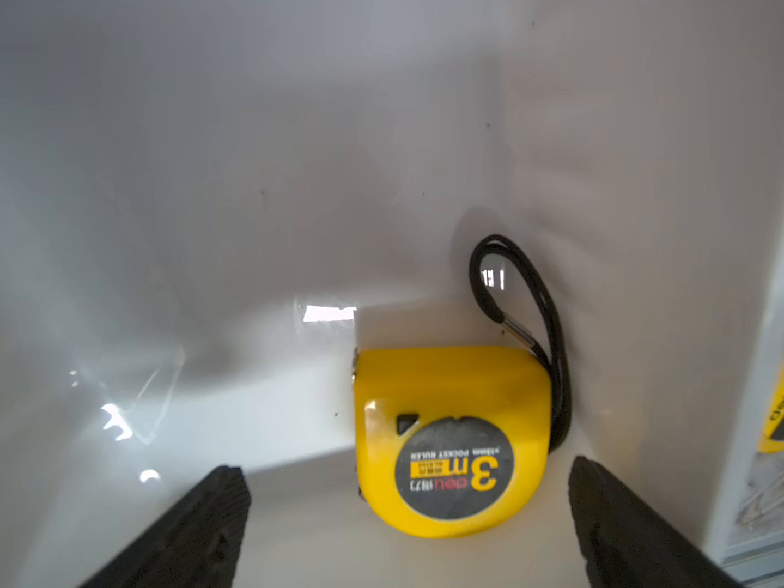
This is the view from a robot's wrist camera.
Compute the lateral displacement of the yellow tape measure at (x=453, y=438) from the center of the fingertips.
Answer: Something like 1.2 centimetres right.
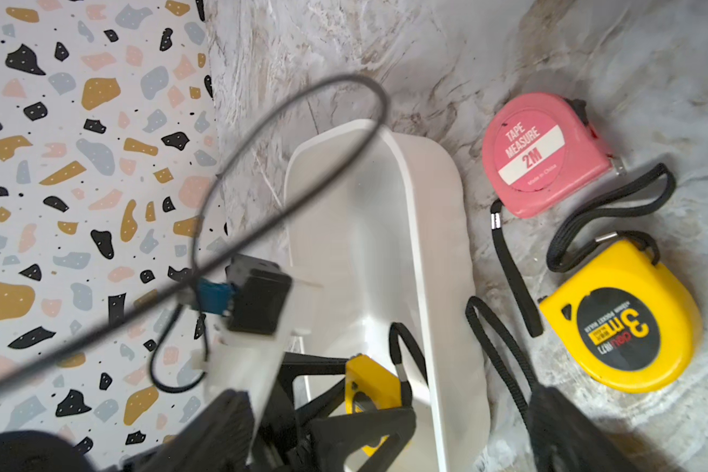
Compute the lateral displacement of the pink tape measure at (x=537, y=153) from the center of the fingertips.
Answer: Something like 7.7 centimetres right.
